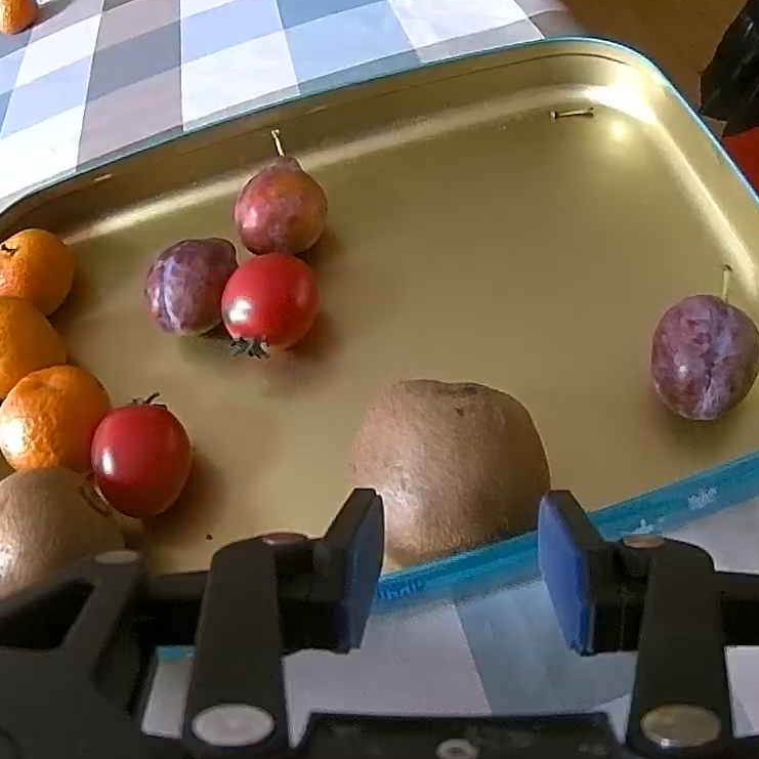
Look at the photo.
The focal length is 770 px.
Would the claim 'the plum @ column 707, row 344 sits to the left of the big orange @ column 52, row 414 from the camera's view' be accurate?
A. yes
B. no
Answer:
B
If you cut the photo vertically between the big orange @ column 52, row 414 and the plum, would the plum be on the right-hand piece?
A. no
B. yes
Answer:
B
